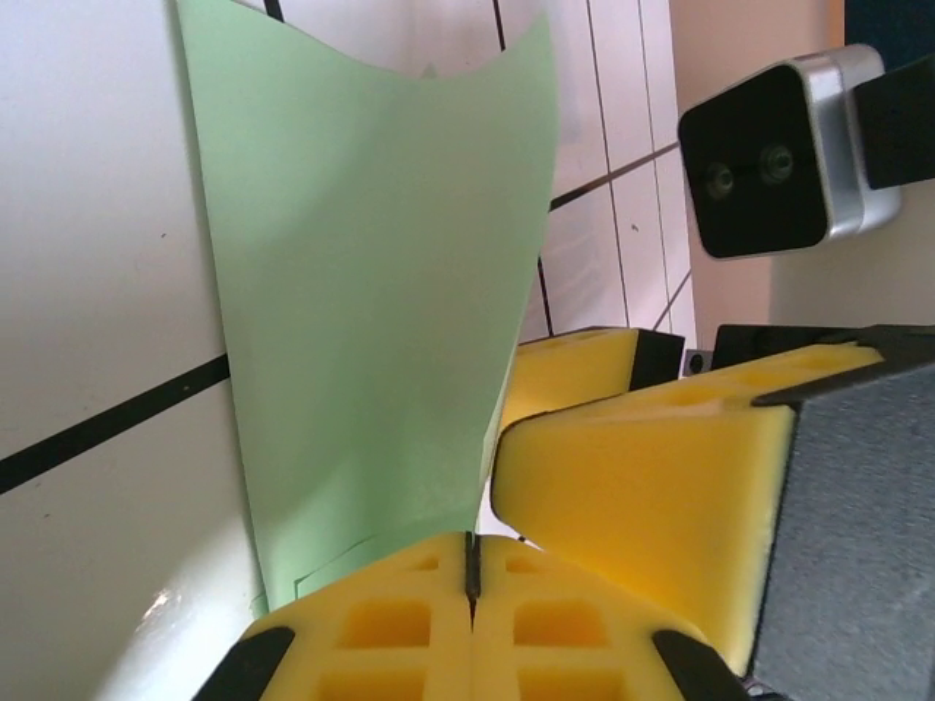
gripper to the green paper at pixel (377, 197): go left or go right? left
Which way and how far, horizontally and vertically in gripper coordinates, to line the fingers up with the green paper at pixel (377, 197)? left 2.2 cm and up 4.5 cm
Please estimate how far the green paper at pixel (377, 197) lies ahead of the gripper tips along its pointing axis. ~6.7 cm
